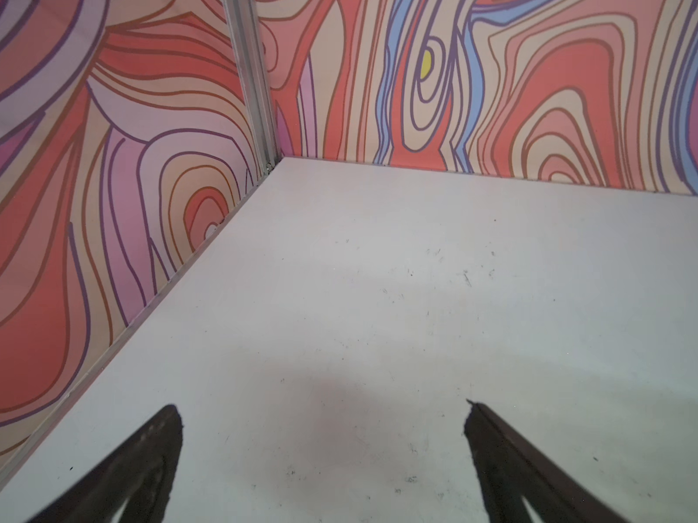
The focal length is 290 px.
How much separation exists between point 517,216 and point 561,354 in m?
0.182

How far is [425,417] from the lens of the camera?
227 millimetres

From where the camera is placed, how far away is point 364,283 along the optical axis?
1.042ft

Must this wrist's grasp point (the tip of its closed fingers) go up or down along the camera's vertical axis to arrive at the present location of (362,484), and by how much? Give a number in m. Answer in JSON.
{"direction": "down", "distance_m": 0.089}

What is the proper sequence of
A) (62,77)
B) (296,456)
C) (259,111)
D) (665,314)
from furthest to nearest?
1. (259,111)
2. (665,314)
3. (62,77)
4. (296,456)

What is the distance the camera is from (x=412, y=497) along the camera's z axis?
0.195m

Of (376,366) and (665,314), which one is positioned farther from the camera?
(665,314)

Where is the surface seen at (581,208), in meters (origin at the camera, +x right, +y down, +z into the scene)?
(0.291, -0.064, 0.399)

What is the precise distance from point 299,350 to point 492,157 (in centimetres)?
41.1

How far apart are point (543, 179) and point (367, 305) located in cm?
36.9

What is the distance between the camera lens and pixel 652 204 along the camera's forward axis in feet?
1.315

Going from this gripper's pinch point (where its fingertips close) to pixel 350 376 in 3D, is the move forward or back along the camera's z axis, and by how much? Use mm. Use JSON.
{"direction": "forward", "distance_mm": 153}

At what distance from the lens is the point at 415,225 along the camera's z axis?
0.382 m

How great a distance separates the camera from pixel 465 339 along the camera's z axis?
0.272 metres

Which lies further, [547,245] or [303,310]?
[547,245]

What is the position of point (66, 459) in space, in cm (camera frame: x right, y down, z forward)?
(-21.1, 13.8, 20.3)

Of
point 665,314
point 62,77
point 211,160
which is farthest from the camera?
point 211,160

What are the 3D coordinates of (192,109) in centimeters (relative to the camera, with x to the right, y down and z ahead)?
(-21.3, -19.3, 37.7)

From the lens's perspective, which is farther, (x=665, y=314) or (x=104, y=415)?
(x=665, y=314)

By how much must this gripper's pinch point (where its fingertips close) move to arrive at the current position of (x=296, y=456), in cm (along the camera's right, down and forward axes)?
(-2.9, 8.0, 11.4)

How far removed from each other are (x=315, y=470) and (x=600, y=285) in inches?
12.26

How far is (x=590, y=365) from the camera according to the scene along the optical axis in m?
0.256

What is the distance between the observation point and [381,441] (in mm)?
216

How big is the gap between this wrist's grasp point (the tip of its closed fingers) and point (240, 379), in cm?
17.9

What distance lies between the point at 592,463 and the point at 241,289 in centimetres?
31.0

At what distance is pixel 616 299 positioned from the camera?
0.301 metres

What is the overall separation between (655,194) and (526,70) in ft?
0.731
